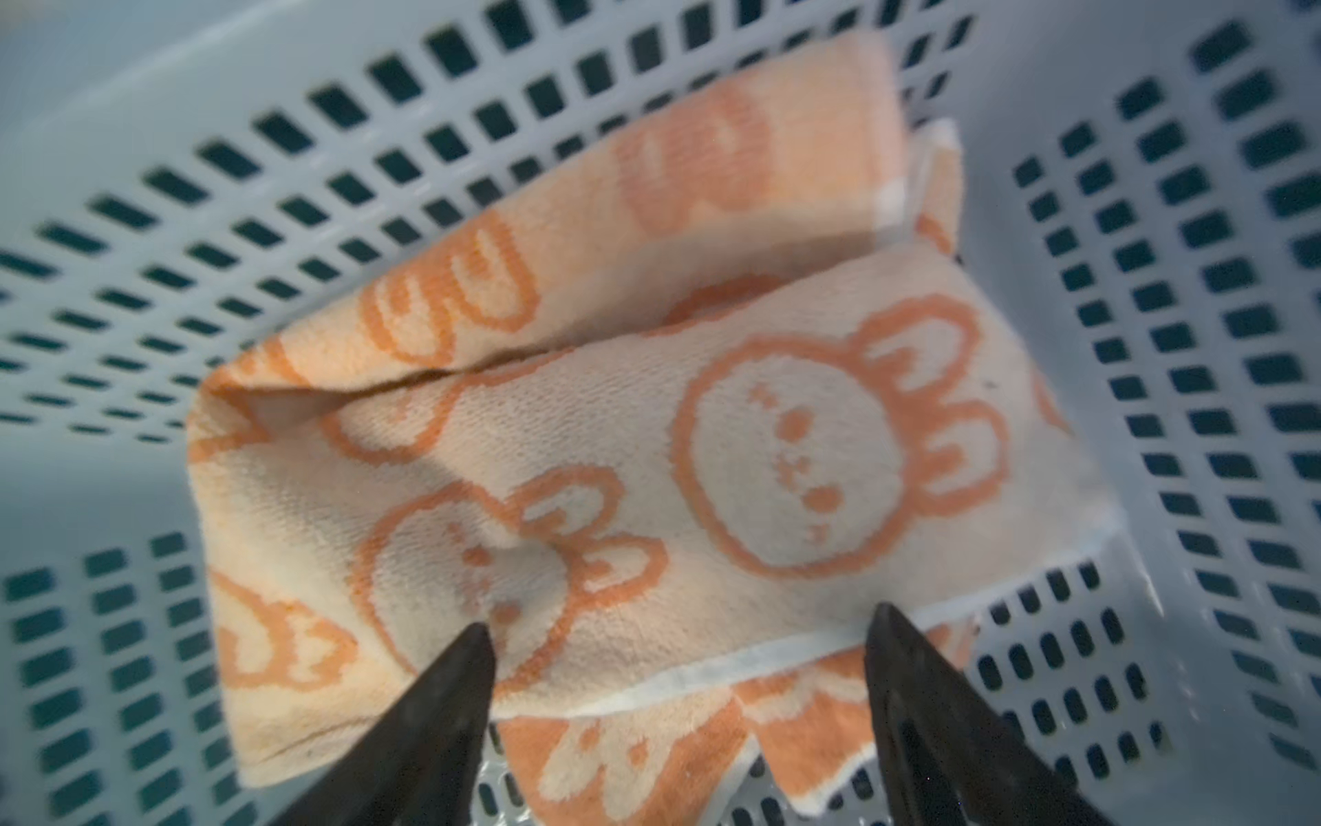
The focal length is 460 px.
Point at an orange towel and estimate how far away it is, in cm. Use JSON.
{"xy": [612, 440], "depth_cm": 9.7}
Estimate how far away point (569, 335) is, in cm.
10.9
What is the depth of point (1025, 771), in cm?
6.1
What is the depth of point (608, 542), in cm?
9.9
